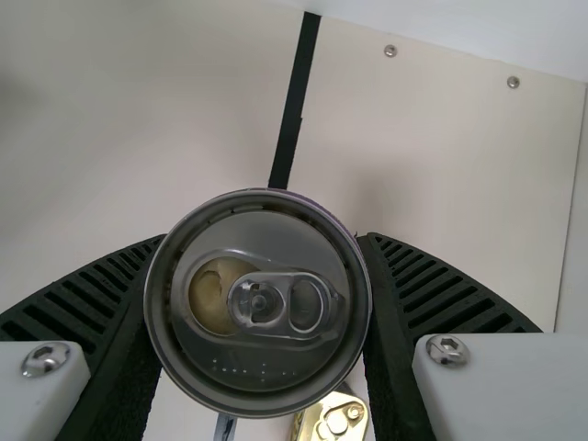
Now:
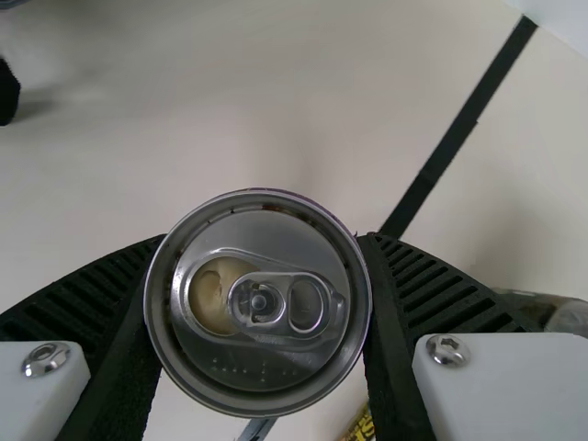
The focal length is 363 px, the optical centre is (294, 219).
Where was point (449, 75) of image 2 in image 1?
[262, 89]
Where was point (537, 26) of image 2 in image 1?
[319, 16]
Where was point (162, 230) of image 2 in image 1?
hidden
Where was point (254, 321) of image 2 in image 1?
moved
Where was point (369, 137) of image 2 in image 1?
[214, 171]
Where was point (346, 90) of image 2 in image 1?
[178, 139]
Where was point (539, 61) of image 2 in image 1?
[333, 44]
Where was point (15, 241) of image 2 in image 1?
out of view
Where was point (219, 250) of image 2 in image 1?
moved
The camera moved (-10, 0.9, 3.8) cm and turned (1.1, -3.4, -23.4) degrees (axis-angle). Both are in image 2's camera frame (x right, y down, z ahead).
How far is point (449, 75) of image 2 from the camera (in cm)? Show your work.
Same point in image 1: (262, 89)
Lens distortion: small
Corrected for the turn = (262, 89) rotated by (-1.1, 3.4, 23.4) degrees = (336, 99)
Disparity in x = 336 - 449 = -113 px
Pixels from centre = 336 - 294 = 42 px
Depth = (focal length · move right - pixels from centre · move ahead) / disparity = (363 · (-10) - 42 · 3.8) / (-113) = (-3630 - 159.6) / (-113) = -3789.6 / (-113) = 33.5 cm
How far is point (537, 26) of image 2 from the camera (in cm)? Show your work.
Same point in image 1: (319, 16)
Lens distortion: small
Corrected for the turn = (319, 16) rotated by (-1.1, 3.4, 23.4) degrees = (417, 53)
Disparity in x = 417 - 537 = -120 px
Pixels from centre = 417 - 294 = 123 px
Depth = (focal length · move right - pixels from centre · move ahead) / disparity = (363 · (-10) - 123 · 3.8) / (-120) = (-3630 - 467.4) / (-120) = -4097.4 / (-120) = 34.1 cm
